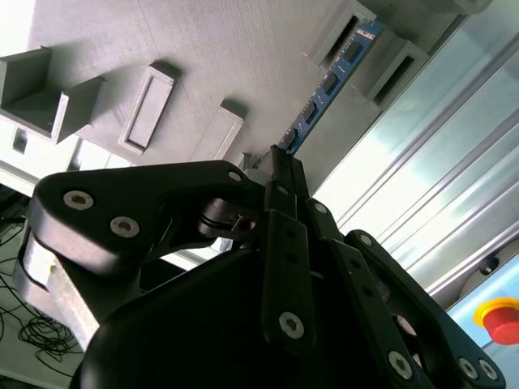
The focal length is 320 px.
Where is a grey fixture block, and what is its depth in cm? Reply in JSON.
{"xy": [159, 83], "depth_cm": 18.8}
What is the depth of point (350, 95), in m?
0.199
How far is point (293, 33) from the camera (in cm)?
18.2
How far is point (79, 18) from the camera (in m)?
0.180
